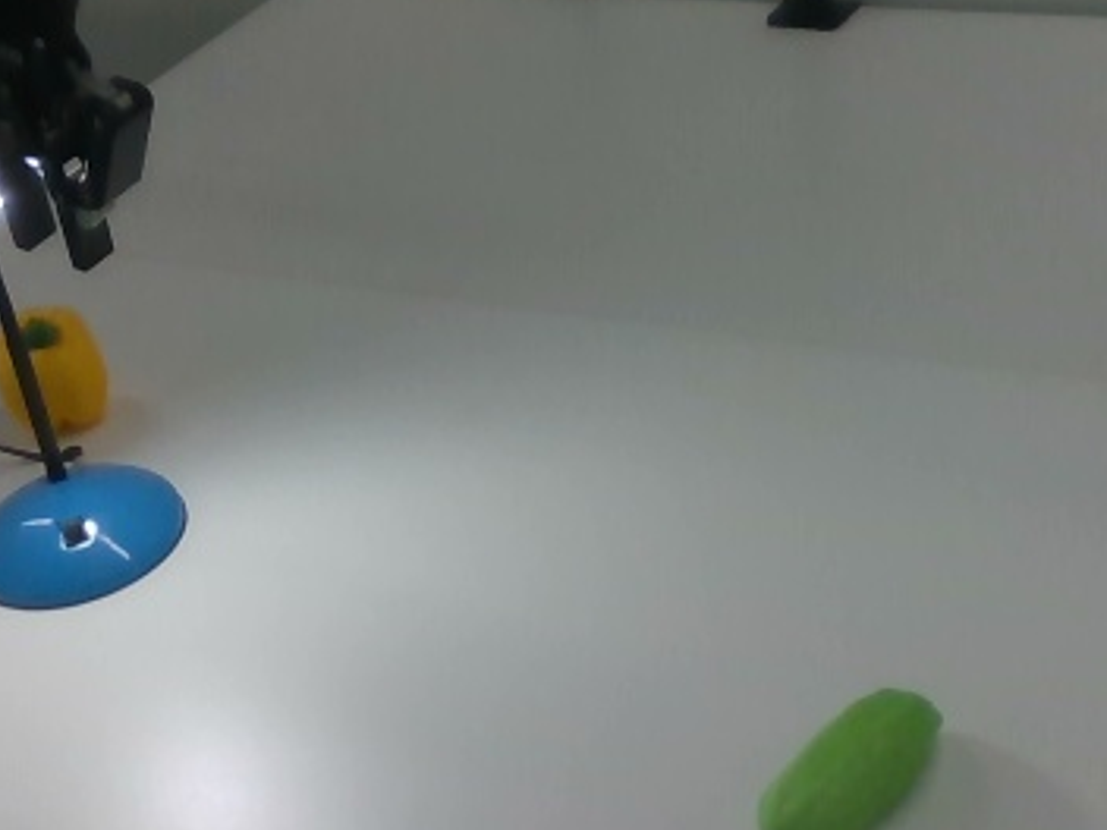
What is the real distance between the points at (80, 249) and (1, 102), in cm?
8.1
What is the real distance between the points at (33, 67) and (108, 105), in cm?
3.7
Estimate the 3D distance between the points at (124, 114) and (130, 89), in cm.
1.2
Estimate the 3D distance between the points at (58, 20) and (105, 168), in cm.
6.5
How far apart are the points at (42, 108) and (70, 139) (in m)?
0.024
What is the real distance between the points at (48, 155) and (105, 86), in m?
0.046
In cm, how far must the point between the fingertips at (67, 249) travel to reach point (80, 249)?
2.9
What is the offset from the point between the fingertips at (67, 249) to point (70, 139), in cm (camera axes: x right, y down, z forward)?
1.6, -4.4, -5.6
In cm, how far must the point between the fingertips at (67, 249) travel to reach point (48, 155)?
7.4
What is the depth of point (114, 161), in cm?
82.4
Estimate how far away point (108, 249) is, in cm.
87.8
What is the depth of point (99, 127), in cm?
80.4
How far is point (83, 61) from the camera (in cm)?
81.4
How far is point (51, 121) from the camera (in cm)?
82.6
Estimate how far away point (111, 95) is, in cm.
80.8
